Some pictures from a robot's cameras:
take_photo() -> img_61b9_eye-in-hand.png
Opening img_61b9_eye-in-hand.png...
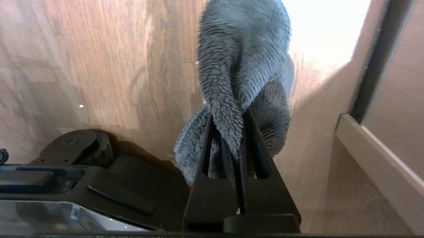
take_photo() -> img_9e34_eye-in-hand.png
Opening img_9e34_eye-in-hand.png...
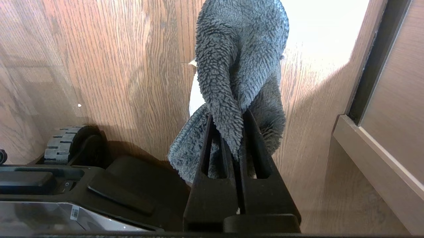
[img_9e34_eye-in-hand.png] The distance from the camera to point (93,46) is 436 mm.
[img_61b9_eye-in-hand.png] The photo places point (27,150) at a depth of 584 mm.
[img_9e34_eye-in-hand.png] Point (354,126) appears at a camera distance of 448 mm.
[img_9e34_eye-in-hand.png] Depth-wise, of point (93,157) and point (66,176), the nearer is point (66,176).
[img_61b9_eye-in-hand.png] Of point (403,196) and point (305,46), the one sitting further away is point (305,46).
